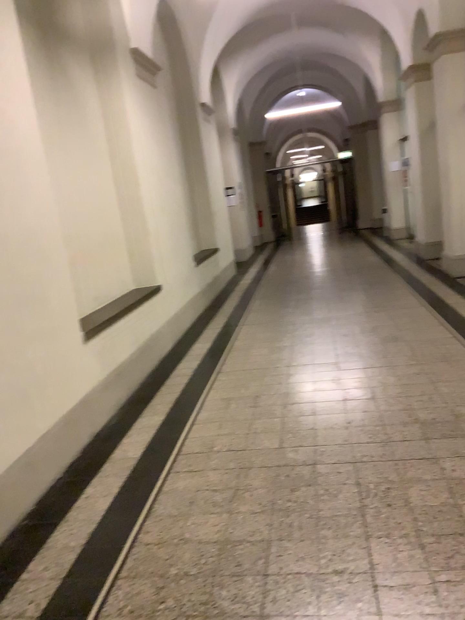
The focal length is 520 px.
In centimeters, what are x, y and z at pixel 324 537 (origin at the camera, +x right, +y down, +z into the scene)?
(39, 97, 214)

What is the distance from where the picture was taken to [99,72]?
4.87 meters

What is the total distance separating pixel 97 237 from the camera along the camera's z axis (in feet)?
14.4

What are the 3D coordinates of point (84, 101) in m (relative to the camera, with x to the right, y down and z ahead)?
(-1.26, -1.73, 4.41)

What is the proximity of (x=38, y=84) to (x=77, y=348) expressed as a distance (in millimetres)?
1680

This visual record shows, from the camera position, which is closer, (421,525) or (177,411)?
(421,525)

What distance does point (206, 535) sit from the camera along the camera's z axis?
7.45ft

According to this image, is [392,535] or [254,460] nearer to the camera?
[392,535]

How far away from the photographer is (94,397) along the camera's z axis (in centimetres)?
349

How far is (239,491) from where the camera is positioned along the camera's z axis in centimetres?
257

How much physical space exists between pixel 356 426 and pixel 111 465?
4.82 feet

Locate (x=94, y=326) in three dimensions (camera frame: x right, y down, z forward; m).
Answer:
(-0.97, 0.17, 3.66)

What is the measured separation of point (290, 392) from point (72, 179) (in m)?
2.35

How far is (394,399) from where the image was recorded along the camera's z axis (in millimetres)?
3369

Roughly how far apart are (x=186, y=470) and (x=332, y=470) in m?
0.79

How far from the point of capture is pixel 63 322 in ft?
10.4

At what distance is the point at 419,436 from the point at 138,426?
1.82m

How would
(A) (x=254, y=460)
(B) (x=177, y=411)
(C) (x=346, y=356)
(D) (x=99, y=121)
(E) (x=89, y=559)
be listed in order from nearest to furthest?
(E) (x=89, y=559), (A) (x=254, y=460), (B) (x=177, y=411), (C) (x=346, y=356), (D) (x=99, y=121)

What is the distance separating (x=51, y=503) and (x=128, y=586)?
859 millimetres

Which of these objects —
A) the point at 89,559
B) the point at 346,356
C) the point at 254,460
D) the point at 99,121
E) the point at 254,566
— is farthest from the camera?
the point at 99,121

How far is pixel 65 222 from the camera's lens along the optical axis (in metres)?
3.70

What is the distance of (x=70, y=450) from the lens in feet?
10.2
